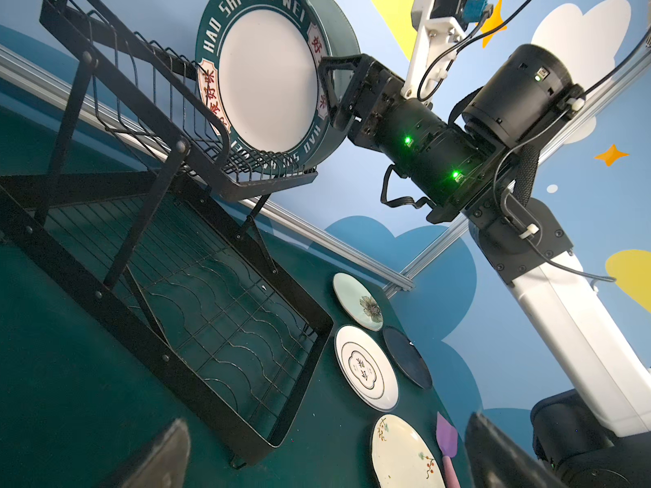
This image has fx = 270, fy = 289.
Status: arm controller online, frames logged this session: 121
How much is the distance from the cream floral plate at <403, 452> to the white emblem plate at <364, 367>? 16.7 cm.
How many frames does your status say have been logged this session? 121 frames
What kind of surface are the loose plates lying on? They are lying on a flat, dark green surface.
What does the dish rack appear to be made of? It appears to be made of black metal, with thin wires and flat bars.
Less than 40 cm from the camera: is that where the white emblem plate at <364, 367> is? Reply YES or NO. NO.
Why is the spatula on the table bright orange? It isn't orange; it's purple and pink.
